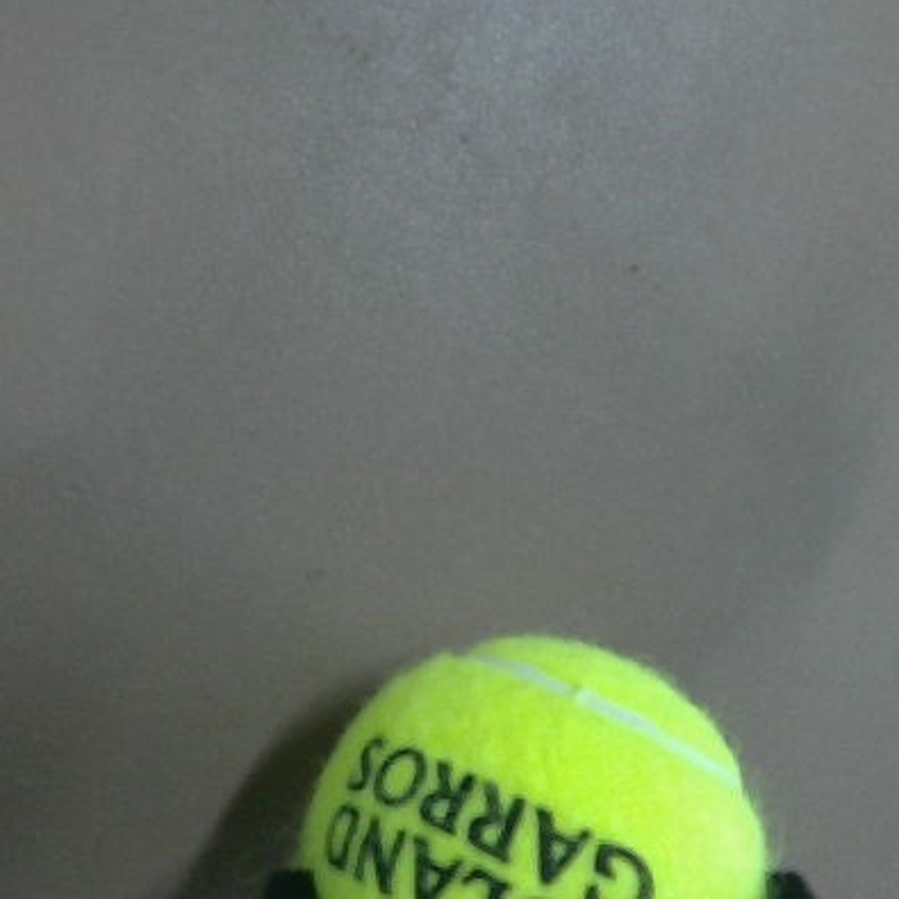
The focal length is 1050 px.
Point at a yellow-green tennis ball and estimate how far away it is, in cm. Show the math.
Pixel: (520, 768)
Edge pixels: (326, 768), (736, 768)
Span in the image = 736 − 326 = 410 px
True span ≈ 5.7 cm
Distance = focal length × true span / span in the image = 1050 × 5.7 / 410 = 14.6 cm
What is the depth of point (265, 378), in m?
0.178
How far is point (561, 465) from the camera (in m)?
0.191
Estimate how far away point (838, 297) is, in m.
0.208
